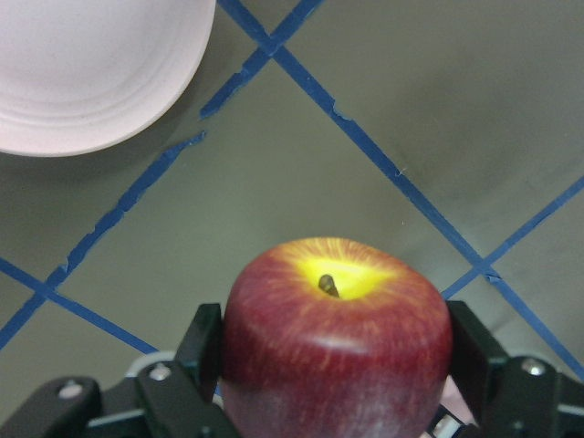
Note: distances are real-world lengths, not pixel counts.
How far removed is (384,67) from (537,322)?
0.897 feet

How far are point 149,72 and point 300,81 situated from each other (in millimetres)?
90

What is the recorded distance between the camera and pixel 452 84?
28.2 centimetres

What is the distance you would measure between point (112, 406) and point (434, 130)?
260 mm

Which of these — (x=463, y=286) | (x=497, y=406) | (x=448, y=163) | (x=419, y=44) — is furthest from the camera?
(x=463, y=286)

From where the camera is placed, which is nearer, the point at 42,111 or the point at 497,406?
the point at 497,406

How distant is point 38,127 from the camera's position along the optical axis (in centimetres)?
24.4

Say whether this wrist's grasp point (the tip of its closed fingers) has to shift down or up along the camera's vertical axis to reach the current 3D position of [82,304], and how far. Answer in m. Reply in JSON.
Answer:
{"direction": "down", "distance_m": 0.027}

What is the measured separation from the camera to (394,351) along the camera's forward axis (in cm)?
11.4

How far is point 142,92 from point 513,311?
1.128 ft

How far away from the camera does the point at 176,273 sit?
319mm

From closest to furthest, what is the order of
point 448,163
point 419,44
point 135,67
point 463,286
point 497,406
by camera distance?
point 497,406 → point 135,67 → point 419,44 → point 448,163 → point 463,286

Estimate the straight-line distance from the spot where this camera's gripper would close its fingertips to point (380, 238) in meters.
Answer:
0.176

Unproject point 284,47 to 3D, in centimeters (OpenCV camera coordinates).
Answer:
(-0.9, -10.3, 26.0)

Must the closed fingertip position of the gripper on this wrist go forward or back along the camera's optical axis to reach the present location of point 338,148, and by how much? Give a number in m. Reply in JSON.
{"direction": "forward", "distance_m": 0.132}

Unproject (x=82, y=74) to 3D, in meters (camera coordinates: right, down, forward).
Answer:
(-0.126, -0.083, 0.247)

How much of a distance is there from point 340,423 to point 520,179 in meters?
0.272

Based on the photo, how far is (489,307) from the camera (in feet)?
1.212

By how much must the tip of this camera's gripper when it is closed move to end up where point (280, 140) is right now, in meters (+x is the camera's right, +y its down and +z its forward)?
(-0.024, -0.090, 0.125)

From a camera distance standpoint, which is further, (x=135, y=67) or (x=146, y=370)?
(x=135, y=67)

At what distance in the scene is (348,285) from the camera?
14.2cm

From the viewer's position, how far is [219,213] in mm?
302

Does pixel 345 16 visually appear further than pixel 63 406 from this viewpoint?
Yes

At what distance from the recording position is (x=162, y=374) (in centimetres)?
10.4

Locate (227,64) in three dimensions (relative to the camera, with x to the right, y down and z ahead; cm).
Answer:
(-4.4, -9.3, 26.0)

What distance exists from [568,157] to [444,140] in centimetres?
9.9

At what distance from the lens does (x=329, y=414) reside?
110mm
